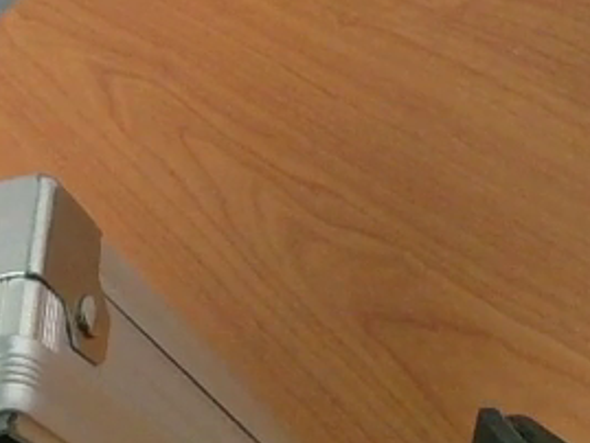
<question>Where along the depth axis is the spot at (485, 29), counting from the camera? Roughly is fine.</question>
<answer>Around 0.39 metres</answer>
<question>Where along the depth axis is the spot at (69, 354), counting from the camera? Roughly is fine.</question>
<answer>Around 0.10 metres</answer>
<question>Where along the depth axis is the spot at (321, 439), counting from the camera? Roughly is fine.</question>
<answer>Around 0.32 metres</answer>
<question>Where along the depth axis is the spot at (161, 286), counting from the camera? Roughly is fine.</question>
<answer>Around 0.37 metres</answer>
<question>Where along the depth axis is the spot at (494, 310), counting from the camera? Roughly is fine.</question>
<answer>Around 0.33 metres</answer>
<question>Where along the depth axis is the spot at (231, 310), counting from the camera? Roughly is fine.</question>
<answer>Around 0.36 metres</answer>
